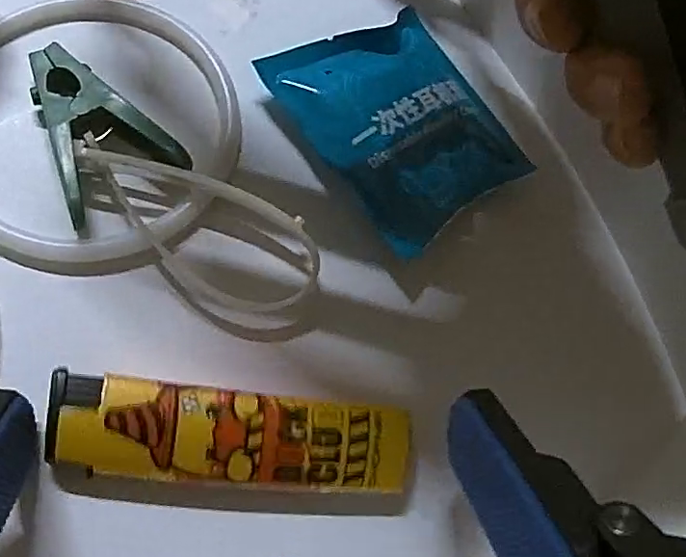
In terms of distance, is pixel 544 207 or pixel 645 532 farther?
pixel 544 207

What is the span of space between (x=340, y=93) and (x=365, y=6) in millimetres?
59

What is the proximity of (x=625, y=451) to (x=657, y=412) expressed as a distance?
2.2cm

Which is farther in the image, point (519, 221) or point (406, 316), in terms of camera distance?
point (519, 221)

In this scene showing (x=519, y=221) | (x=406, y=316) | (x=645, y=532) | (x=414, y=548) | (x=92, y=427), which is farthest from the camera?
(x=519, y=221)

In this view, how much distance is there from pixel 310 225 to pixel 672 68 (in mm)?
95

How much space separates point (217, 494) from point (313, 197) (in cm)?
7.9

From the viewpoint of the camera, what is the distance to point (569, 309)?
174 millimetres

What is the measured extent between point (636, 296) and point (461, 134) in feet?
0.283

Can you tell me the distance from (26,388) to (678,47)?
0.474ft

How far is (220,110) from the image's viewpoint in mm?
152

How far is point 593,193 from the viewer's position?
197 millimetres

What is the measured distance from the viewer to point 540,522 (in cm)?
7.8

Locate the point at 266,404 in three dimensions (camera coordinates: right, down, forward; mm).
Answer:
(-15, 26, 118)

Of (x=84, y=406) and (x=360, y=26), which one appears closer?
(x=84, y=406)

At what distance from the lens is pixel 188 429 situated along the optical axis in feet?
0.362

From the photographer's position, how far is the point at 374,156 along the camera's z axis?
0.152 meters

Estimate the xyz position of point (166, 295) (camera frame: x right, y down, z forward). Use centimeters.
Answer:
(-4.0, 0.4, 13.1)

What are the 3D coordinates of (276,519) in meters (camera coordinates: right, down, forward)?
(-0.013, 0.053, 0.121)

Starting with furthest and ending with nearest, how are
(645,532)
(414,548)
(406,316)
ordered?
(406,316), (414,548), (645,532)

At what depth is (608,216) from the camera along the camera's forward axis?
0.195 metres

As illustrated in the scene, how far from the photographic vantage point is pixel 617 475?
157mm

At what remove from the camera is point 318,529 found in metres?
0.124
